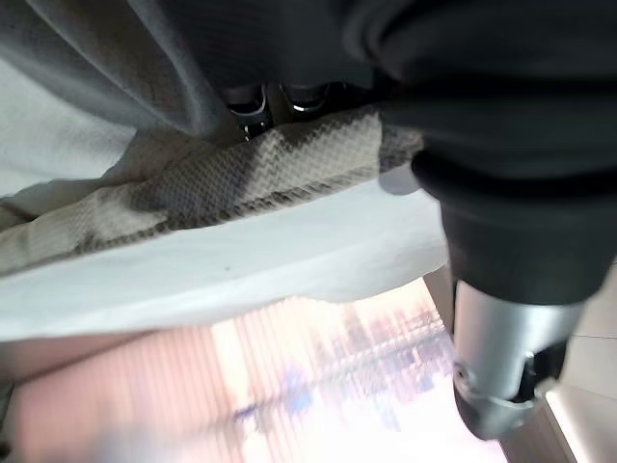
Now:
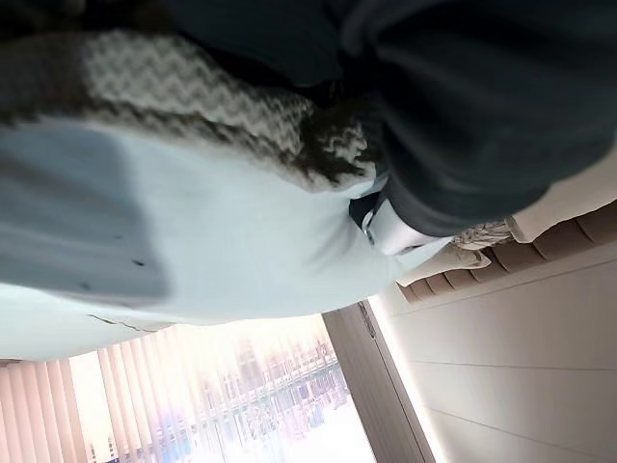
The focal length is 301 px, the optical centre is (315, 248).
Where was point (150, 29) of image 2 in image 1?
moved
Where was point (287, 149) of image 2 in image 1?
moved
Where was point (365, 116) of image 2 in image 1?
moved
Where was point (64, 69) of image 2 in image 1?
moved
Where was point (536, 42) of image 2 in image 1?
on the gripper
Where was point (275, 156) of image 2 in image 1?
moved
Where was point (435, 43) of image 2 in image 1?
on the gripper
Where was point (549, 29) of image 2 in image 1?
on the gripper
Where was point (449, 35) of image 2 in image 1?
on the gripper
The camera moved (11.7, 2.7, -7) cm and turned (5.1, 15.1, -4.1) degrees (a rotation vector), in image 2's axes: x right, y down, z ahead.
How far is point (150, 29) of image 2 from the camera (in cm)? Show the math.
Same point in image 1: it moved, so can't triangulate
Depth: about 7.3 cm
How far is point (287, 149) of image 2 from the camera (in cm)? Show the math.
Same point in image 1: it moved, so can't triangulate
Depth: about 8.7 cm
